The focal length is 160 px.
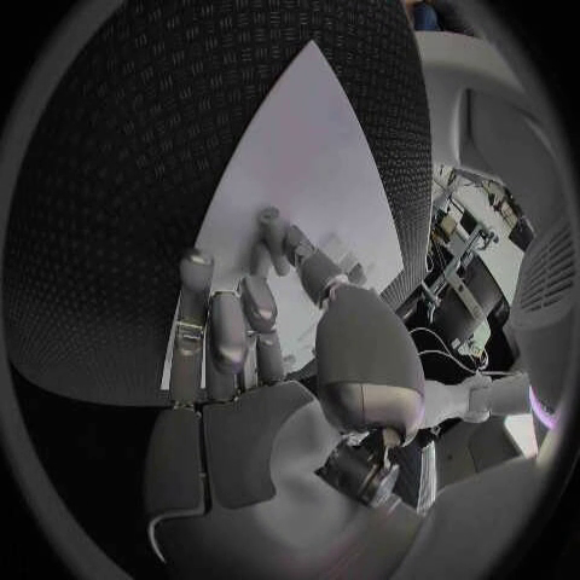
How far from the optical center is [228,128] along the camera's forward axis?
0.234ft

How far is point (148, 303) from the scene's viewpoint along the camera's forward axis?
0.116 m

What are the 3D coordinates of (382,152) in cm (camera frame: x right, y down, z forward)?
(9.0, -10.3, 11.5)

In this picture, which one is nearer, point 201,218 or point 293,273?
point 201,218

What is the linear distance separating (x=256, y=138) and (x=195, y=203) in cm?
5.1

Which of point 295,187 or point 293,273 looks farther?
point 293,273

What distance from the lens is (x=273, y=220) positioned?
0.341 ft

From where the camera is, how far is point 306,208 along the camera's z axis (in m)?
0.123

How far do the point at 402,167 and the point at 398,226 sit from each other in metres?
0.087

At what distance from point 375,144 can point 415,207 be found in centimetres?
15.0

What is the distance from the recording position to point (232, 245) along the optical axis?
0.117 meters

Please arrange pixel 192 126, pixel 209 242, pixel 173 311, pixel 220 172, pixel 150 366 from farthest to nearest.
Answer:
pixel 150 366
pixel 173 311
pixel 209 242
pixel 220 172
pixel 192 126

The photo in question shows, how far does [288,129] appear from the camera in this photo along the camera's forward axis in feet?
0.261

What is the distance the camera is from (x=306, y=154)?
0.307 ft

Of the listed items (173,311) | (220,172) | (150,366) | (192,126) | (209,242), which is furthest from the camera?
(150,366)

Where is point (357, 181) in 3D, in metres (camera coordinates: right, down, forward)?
(0.063, -0.077, 0.124)

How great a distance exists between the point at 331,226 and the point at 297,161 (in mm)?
66

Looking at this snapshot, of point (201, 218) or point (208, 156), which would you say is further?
point (201, 218)

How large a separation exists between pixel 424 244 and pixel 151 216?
500mm

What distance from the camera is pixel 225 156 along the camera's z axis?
8.0cm

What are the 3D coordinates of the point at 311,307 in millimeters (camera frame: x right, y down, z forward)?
(37, 21, 233)

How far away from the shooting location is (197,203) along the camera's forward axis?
91mm

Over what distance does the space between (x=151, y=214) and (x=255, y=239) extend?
77 millimetres
